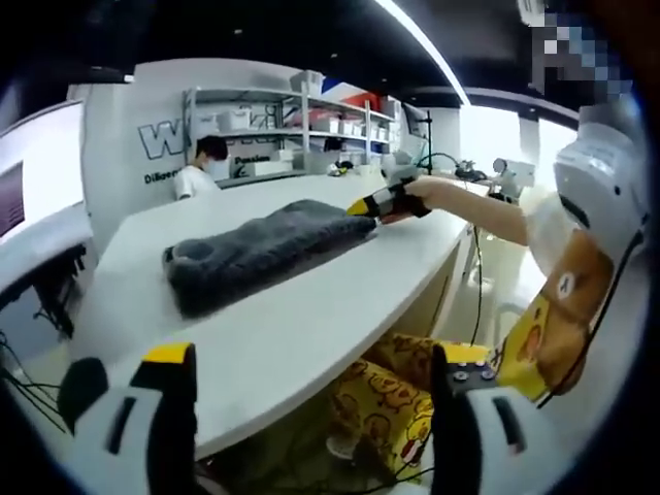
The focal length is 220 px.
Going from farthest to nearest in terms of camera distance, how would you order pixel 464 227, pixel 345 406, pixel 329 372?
pixel 464 227 > pixel 345 406 > pixel 329 372

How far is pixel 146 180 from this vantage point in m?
2.14

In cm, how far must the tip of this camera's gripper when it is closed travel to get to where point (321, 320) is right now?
8.9

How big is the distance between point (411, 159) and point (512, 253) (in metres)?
2.96

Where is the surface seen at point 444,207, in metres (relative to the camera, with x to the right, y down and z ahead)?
(0.239, -0.082, 0.384)

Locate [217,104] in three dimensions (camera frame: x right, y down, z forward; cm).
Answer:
(-163.8, -217.1, 243.5)

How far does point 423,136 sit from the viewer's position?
2.12m

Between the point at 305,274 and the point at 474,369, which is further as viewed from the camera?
the point at 305,274

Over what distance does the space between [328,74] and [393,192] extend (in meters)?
4.98

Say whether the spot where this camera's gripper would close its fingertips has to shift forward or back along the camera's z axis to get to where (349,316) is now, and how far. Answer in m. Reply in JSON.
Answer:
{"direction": "forward", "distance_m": 0.090}

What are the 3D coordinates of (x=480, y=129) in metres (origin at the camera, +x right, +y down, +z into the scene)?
(4.151, -3.214, 4.072)

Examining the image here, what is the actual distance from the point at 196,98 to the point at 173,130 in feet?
1.97

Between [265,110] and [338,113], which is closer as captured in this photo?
[265,110]

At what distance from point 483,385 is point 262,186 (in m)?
1.25

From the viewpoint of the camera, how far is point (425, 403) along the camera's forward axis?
0.30m

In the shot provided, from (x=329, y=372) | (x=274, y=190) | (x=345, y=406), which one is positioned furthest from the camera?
(x=274, y=190)

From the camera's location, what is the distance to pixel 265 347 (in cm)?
17.6

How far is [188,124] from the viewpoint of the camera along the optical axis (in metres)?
2.29

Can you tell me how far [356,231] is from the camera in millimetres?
393

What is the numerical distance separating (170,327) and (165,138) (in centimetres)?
333.1

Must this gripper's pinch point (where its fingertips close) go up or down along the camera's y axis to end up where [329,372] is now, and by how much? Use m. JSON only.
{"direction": "down", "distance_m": 0.049}

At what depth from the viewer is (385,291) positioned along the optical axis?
9.90 inches

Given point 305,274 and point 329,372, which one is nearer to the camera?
point 329,372

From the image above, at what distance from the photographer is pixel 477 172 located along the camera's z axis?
9.268 feet

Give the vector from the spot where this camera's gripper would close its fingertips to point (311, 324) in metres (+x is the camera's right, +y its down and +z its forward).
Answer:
(-0.011, 0.023, 0.080)

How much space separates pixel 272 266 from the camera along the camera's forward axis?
0.918ft

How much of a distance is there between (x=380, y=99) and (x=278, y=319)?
649.8cm
